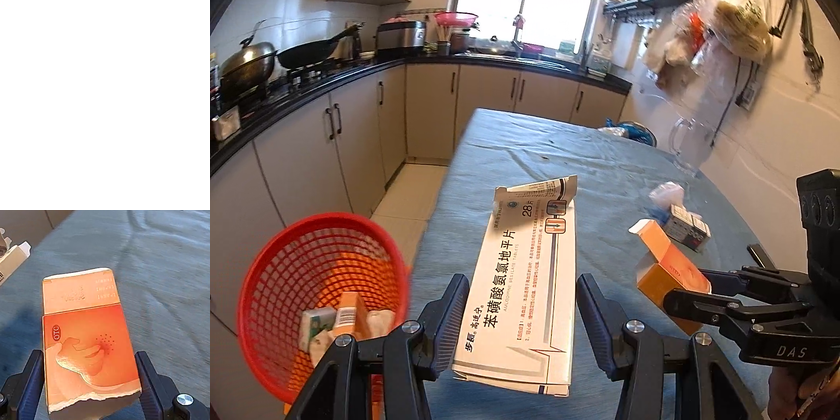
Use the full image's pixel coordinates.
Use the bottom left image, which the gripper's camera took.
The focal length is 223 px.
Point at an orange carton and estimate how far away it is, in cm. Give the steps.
Pixel: (88, 334)
Edges: (44, 352), (130, 339)
Span in the image = sqrt((130 - 44)**2 + (352 - 339)**2) = 87 px
Real span ~ 4.5 cm
Depth = focal length * real span / span in the image = 223 * 4.5 / 87 = 11.5 cm
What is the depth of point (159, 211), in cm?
32.4
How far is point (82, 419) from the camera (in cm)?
10.4
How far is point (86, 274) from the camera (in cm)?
13.9
